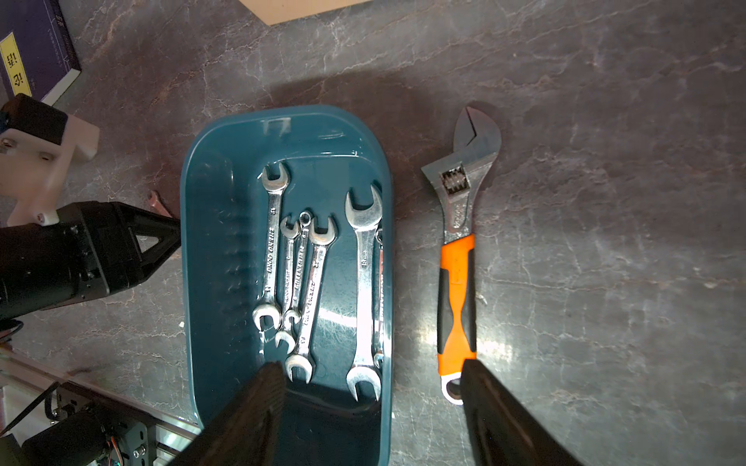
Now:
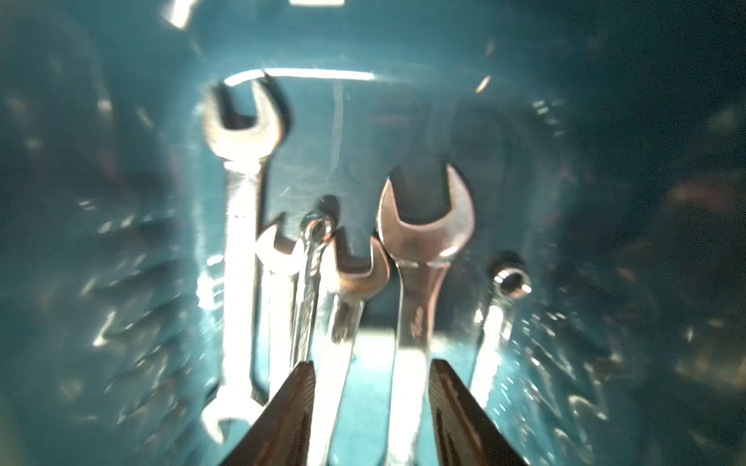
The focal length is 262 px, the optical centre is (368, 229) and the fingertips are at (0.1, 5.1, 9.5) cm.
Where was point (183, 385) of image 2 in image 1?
[247, 295]
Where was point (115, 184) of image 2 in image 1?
[232, 202]
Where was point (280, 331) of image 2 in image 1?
[288, 264]
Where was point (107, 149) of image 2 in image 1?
[231, 190]
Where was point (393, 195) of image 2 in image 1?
[349, 198]
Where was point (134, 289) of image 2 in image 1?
[233, 243]
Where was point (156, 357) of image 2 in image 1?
[237, 275]
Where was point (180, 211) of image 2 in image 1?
[252, 214]
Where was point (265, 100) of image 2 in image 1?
[283, 168]
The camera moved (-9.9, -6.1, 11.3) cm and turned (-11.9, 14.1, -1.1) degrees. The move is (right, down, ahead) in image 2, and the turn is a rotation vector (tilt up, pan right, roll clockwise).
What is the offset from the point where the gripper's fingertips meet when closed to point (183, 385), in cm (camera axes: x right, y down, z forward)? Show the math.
In image 1: (247, 295)
Lens distortion: small
With the camera's turn undone = (247, 295) rotated by (11.9, -14.1, 1.1) degrees = (162, 242)
Parallax in y = 242 − 385 = -143 px
Pixels from centre = 242 − 229 = 13 px
Depth = (focal length × move down − pixels from centre × move ahead) / parallax = (262 × (-6.1) − 13 × 11.3) / (-143) = (-1598.2 − 146.9) / (-143) = -1745.1 / (-143) = 12.2 cm
Right of the camera ≈ -8.6 cm
Down from the camera ≈ 6.8 cm
Offset = (right, down, depth) − fingertips = (-8.6, 6.8, 12.2) − (0.1, 5.1, 9.5) = (-8.7, 1.7, 2.7) cm
If I closed now, would that point be between the fingertips? no
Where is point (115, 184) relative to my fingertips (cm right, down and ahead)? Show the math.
In image 1: (232, 202)
Lens distortion: small
With the camera's turn undone = (232, 202) rotated by (11.9, -14.1, 1.1) degrees = (126, 130)
Parallax in y = 130 − 184 = -54 px
Pixels from centre = 130 − 229 = -99 px
Depth = (focal length × move down − pixels from centre × move ahead) / parallax = (262 × (-6.1) − (-99) × 11.3) / (-54) = (-1598.2 − (-1118.7)) / (-54) = -479.5 / (-54) = 8.9 cm
Right of the camera = (x − centre x) × depth / focal length = (115 − 368) × 8.9 / 262 = -8.6 cm
Down from the camera = (y − centre y) × depth / focal length = (184 − 229) × 8.9 / 262 = -1.5 cm
Offset = (right, down, depth) − fingertips = (-8.6, -1.5, 8.9) − (0.1, 5.1, 9.5) = (-8.7, -6.6, -0.6) cm
If I closed now, would that point be between the fingertips? no
